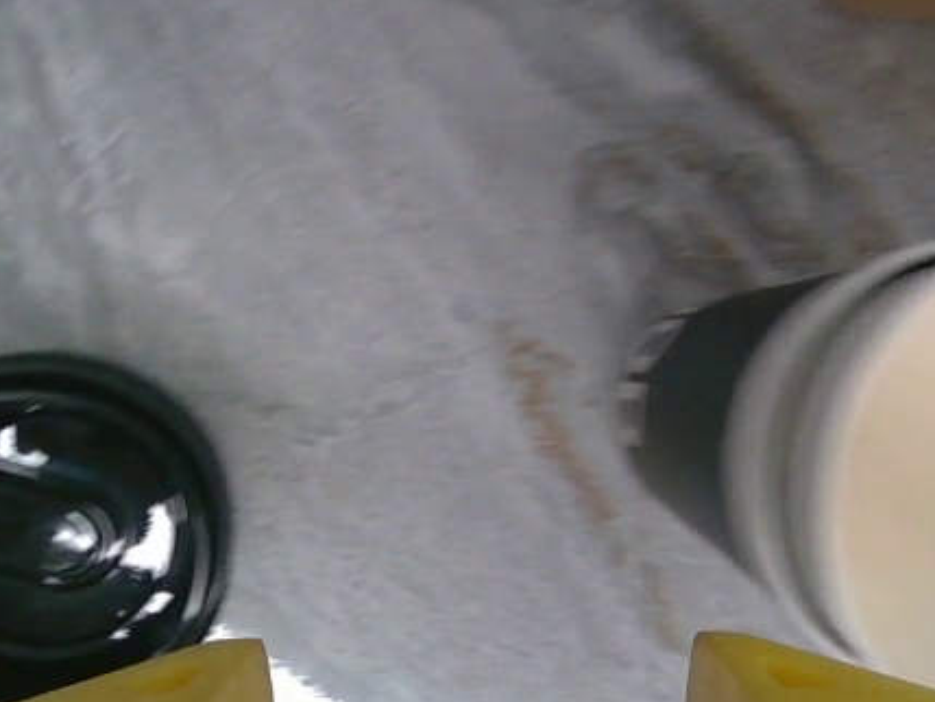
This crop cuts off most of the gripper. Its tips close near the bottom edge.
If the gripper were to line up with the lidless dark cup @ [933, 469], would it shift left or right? From what I can see, right.
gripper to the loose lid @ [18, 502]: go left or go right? For the loose lid @ [18, 502], it's left.
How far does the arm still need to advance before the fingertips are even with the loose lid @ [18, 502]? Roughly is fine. Around 10 centimeters forward.
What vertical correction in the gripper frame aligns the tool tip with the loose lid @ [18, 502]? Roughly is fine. Go 5 centimeters down.
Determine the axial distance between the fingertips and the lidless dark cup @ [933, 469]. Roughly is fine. Approx. 6 centimeters.
